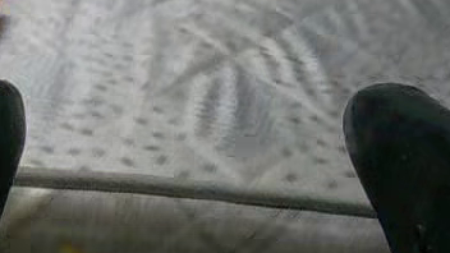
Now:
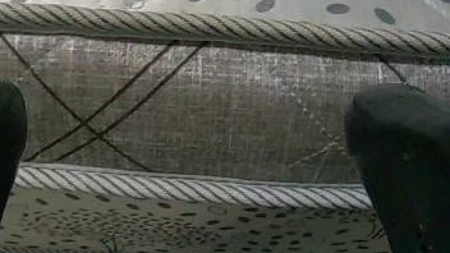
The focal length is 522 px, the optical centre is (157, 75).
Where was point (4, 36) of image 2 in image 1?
[178, 199]
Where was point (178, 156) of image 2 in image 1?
out of view
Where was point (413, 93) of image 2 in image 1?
on the gripper
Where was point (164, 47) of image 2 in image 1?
[278, 210]
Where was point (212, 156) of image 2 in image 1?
out of view
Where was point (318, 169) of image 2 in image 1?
out of view
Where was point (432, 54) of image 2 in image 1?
hidden
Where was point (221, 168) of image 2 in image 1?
out of view
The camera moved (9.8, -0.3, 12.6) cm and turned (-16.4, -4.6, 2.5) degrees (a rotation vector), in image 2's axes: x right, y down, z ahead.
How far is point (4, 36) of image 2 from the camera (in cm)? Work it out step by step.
Same point in image 1: (178, 199)
Lens distortion: small
Without the rotation = (178, 199) rotated by (16.4, 4.6, -2.5) degrees = (221, 46)
Parallax in x = 221 - 4 = 217 px
Pixels from centre = 221 - 157 = 64 px
Depth = (focal length * move right - pixels from centre * move ahead) / parallax = (522 * 9.8 - 64 * 12.6) / 217 = (5115.6 - 806.4) / 217 = 4309.2 / 217 = 19.9 cm
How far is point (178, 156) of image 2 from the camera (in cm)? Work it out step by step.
Same point in image 1: out of view, so can't triangulate
Depth by eye ≈ 20.9 cm
